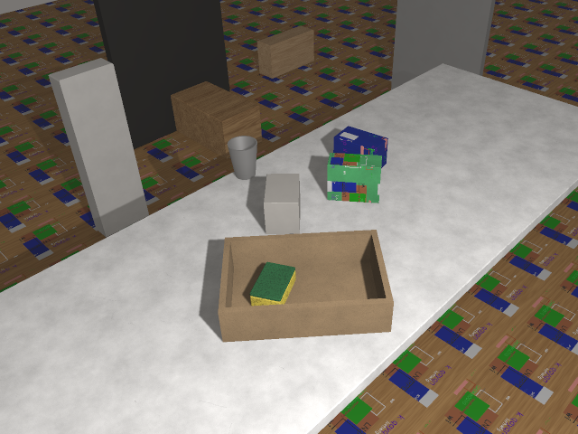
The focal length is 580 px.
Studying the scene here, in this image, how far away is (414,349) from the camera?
192.8 centimetres

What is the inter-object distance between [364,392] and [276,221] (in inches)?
32.33

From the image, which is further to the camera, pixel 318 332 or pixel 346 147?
pixel 346 147

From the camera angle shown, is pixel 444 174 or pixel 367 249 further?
pixel 444 174

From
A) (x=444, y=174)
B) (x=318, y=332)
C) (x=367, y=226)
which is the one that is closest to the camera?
(x=318, y=332)

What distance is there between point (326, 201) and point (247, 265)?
0.281 meters

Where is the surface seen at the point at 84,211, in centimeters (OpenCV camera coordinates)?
(-91.0, -2.6, 263.2)

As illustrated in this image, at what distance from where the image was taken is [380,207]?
1.326 meters

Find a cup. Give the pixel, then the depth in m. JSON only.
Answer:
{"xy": [243, 157], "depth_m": 1.389}

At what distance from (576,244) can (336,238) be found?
1.596m

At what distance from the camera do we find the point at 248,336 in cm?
102.5

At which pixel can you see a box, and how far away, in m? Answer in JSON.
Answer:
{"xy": [282, 203], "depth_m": 1.213}

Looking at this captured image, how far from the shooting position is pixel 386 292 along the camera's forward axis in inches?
39.56

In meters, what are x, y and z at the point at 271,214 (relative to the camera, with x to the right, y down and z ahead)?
(-0.037, -0.005, 1.231)

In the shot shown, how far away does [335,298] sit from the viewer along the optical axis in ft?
3.603

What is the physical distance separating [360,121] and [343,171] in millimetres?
401

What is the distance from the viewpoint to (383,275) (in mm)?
1040

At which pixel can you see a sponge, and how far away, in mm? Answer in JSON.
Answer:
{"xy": [273, 285], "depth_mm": 1087}

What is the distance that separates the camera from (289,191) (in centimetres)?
124.4

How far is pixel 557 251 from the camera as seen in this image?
2281 millimetres
